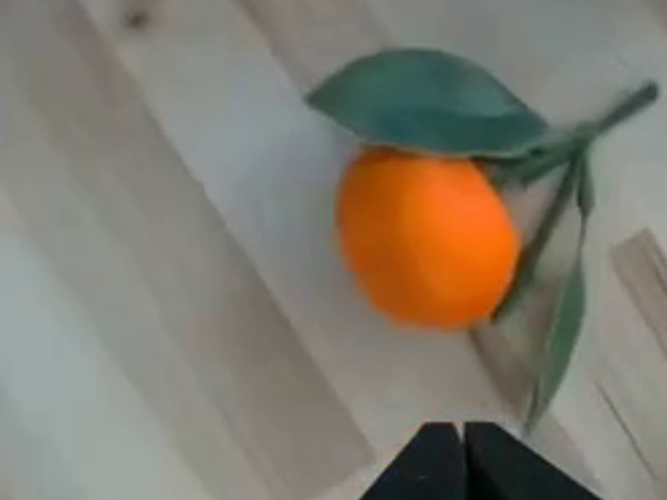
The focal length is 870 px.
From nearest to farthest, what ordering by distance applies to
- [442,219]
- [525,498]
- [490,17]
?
[525,498], [442,219], [490,17]

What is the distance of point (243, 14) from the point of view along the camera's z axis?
0.221 m

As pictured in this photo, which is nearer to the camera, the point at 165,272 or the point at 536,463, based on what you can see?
the point at 536,463

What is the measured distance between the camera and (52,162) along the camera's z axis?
0.748ft

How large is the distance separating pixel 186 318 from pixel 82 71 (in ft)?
0.218

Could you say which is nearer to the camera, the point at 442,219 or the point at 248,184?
the point at 442,219

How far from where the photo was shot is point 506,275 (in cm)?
18.6

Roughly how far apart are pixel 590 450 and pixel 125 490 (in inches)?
4.77

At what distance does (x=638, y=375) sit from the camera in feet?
0.699

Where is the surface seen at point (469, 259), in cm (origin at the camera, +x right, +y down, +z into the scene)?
(2.8, 0.2, 18.1)

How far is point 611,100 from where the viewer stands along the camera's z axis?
0.692ft

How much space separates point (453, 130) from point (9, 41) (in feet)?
0.384

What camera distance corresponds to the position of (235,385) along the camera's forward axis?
225 millimetres

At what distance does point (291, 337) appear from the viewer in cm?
22.3

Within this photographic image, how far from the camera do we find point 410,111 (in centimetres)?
18.5

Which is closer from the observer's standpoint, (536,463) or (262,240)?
(536,463)

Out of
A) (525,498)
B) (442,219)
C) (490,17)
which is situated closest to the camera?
(525,498)

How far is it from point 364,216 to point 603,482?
9.5 centimetres

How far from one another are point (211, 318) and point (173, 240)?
22 millimetres

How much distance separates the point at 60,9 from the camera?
0.226 metres

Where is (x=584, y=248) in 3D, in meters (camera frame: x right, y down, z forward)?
(0.062, 0.000, 0.213)

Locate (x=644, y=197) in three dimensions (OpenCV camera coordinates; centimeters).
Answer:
(7.6, -1.3, 21.1)
